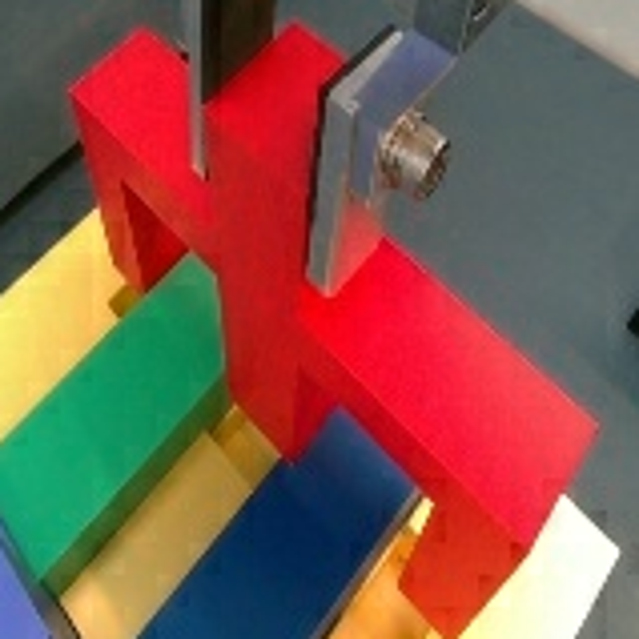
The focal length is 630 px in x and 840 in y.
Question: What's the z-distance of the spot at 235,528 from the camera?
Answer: about 20 cm

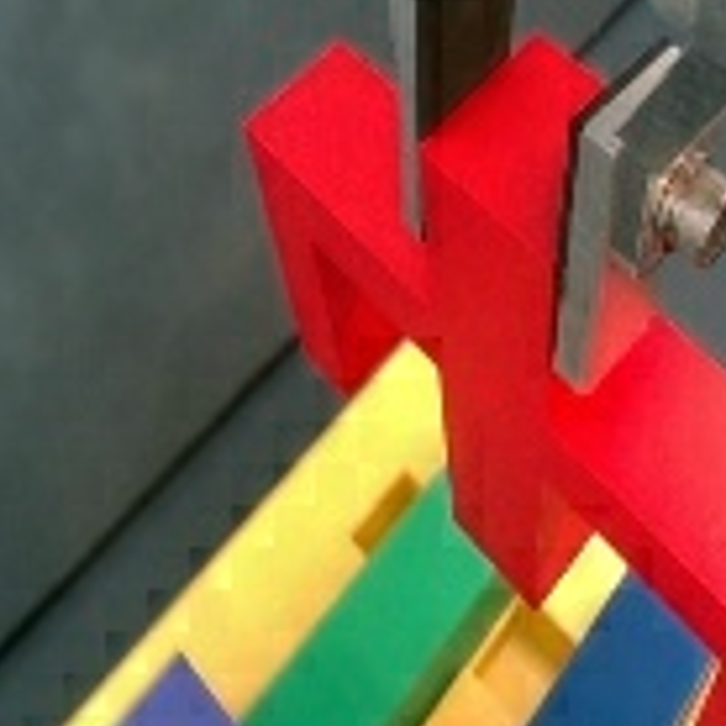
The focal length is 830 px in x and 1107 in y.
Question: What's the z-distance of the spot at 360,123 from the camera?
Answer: about 20 cm

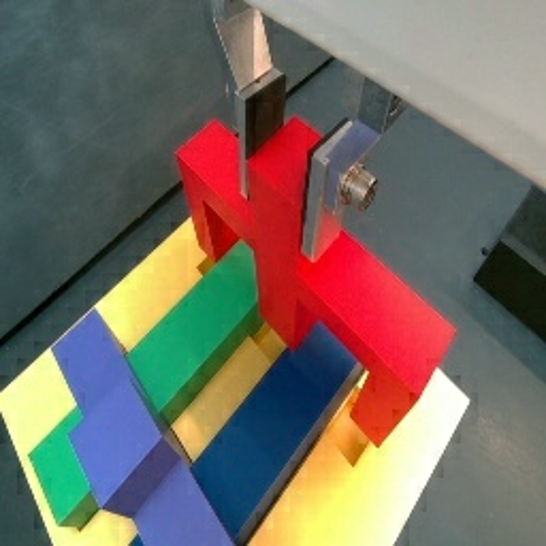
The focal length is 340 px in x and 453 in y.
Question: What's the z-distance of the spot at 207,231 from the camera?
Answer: about 23 cm

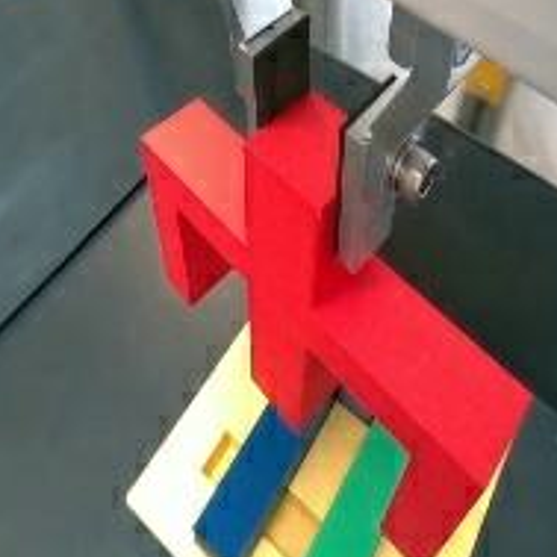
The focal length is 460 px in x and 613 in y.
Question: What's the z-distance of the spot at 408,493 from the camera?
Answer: about 16 cm

